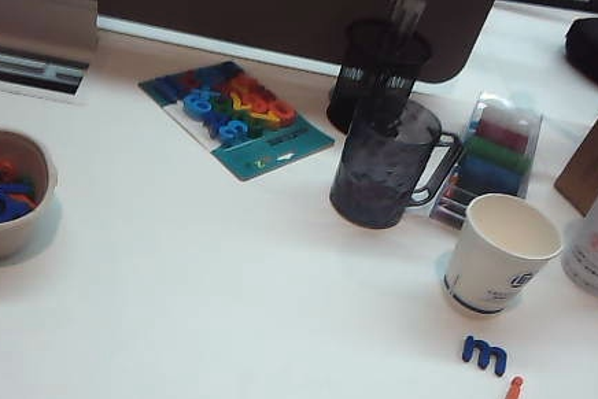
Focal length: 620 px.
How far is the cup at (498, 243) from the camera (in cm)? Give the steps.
True size ≈ 9.7 cm
Edges: (449, 296), (533, 207)
Size in pixels = √((533 − 449)² + (296 − 207)²) = 122 px
Distance = focal length × true size ÷ size in pixels = 620 × 9.7 ÷ 122 = 49.3 cm
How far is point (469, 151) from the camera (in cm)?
62.6
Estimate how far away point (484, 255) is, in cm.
46.9
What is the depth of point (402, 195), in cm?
55.5
